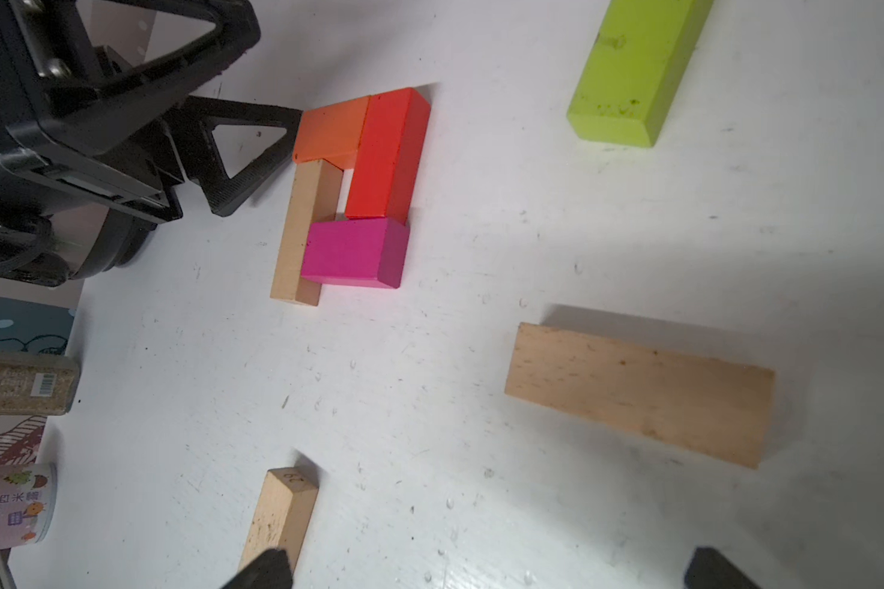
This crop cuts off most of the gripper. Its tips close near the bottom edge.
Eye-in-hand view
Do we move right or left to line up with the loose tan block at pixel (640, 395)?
right
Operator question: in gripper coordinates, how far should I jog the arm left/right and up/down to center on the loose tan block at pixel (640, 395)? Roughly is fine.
right by 4 centimeters, then up by 2 centimeters
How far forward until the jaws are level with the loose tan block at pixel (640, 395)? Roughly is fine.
4 centimeters
